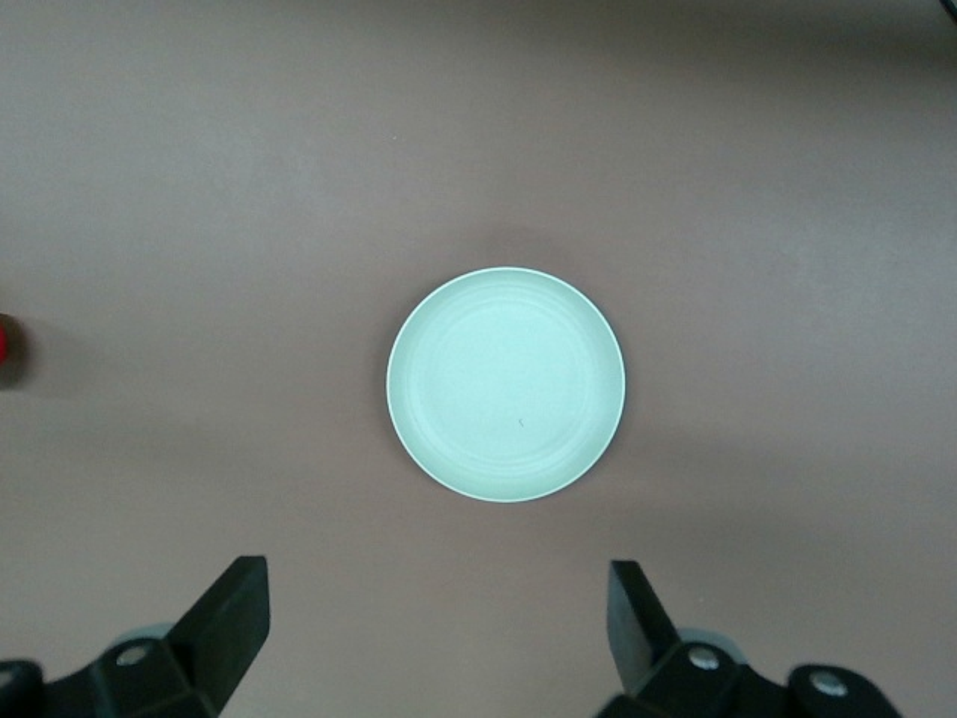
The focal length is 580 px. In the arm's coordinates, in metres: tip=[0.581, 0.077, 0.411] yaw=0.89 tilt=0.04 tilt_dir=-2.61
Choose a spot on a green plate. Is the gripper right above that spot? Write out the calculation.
Green plate: at (506, 383)
Going straight down, the gripper lands at: (481, 379)
Gap right in the image ≈ 0.023 m
Gap up in the image ≈ -0.005 m
Image right, in the arm's axes = (cos(yaw), sin(yaw)) = (cos(0.89), sin(0.89)) = (0.629, 0.777)
Image up, in the arm's axes = (-sin(yaw), cos(yaw)) = (-0.777, 0.629)
Move = gap right × image right + gap up × image up = 0.023 × (0.629, 0.777) + (-0.005) × (-0.777, 0.629) = (0.018, 0.015) m
New position = tip + move = (0.581, 0.077) + (0.018, 0.015) = (0.599, 0.092) m
Distance to move = √(0.018² + 0.015²) = 0.023 m
Lined up (within 0.02 m)? 0.023 ≥ 0.02, so no
